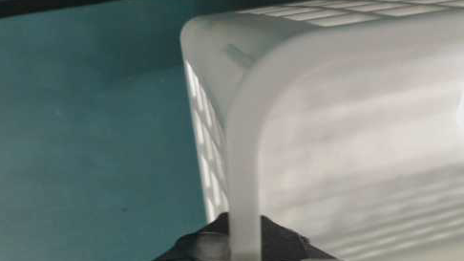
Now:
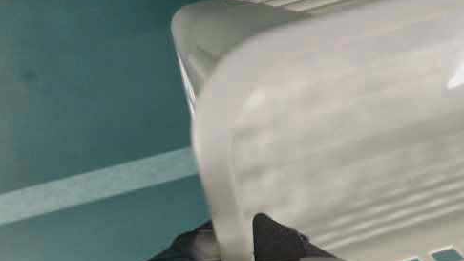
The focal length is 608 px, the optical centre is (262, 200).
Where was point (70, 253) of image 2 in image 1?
out of view
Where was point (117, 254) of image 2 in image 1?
out of view
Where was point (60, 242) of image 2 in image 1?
out of view
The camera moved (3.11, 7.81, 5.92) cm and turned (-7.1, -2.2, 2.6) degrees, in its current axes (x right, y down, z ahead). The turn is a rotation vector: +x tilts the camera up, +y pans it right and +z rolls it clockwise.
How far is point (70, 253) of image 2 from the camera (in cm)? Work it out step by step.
In image 1: out of view, so can't triangulate
Depth by eye: about 25.7 cm
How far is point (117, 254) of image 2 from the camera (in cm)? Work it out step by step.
In image 1: out of view, so can't triangulate
Depth by eye: about 26.4 cm
